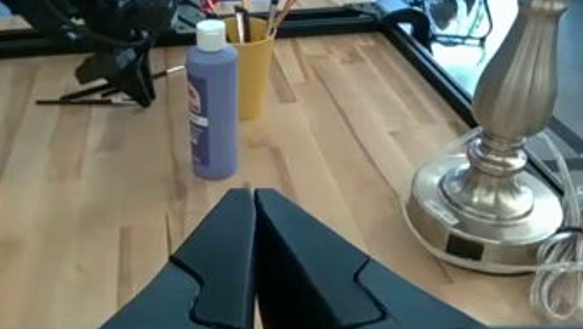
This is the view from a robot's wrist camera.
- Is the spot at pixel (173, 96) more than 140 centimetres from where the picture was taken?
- no
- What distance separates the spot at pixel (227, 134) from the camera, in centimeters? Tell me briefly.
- 57.1 centimetres.
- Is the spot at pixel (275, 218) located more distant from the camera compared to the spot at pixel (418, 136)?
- no
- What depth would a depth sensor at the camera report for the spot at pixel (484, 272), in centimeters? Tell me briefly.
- Roughly 50.3 centimetres from the viewpoint.
